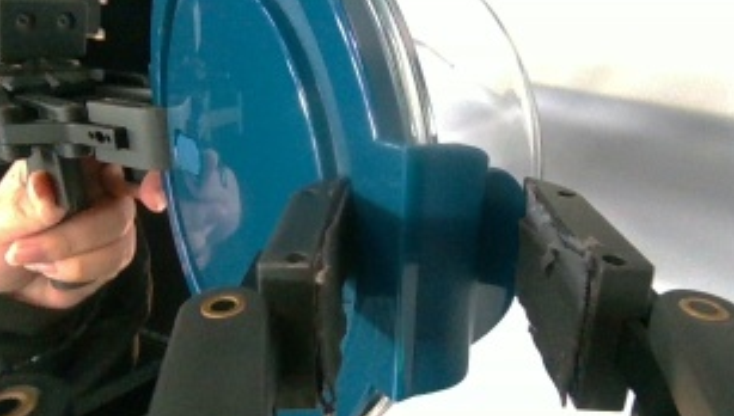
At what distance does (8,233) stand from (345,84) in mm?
232

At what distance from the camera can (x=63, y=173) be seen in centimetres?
23.0

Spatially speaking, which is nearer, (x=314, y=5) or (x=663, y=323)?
(x=663, y=323)

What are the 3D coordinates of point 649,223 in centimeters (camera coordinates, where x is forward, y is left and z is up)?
(26.4, -14.6, -0.8)

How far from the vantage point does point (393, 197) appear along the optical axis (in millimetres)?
88

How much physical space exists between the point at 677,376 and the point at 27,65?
0.276 metres

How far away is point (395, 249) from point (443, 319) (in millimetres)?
16

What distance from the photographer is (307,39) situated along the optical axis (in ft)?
0.349

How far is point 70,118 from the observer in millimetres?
201

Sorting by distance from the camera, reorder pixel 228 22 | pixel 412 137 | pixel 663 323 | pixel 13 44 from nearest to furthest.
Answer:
1. pixel 663 323
2. pixel 412 137
3. pixel 228 22
4. pixel 13 44

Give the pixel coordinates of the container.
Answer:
(257, 92)

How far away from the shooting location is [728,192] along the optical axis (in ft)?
0.789

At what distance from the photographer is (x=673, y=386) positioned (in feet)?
0.198

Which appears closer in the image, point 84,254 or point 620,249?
point 620,249

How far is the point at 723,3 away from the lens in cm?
24.9

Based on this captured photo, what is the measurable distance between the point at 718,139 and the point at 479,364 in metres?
0.181

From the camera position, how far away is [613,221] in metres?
0.279

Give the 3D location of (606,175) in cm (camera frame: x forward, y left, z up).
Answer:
(28.8, -13.5, 1.8)
